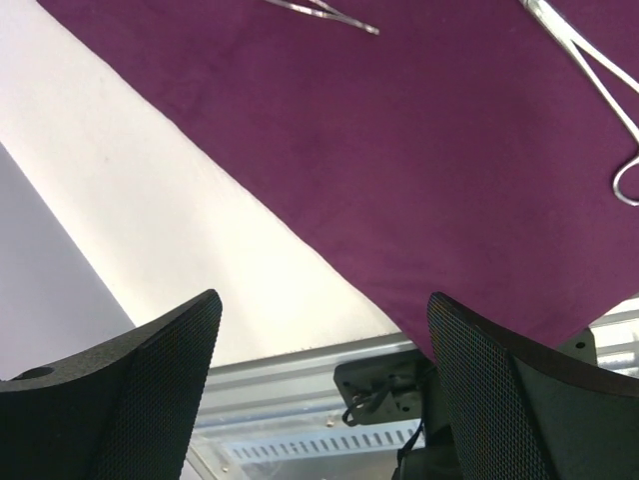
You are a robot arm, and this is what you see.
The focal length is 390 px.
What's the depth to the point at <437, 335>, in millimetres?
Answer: Approximately 133 millimetres.
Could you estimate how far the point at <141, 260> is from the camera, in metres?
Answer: The point at <141, 260> sits about 0.314 metres away.
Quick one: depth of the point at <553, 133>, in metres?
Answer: I'd estimate 0.221 metres.
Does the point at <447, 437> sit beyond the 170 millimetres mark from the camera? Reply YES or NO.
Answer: YES
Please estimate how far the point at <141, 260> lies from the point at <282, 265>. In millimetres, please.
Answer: Around 118 millimetres, point to point.
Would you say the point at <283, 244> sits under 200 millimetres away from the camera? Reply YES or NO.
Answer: NO
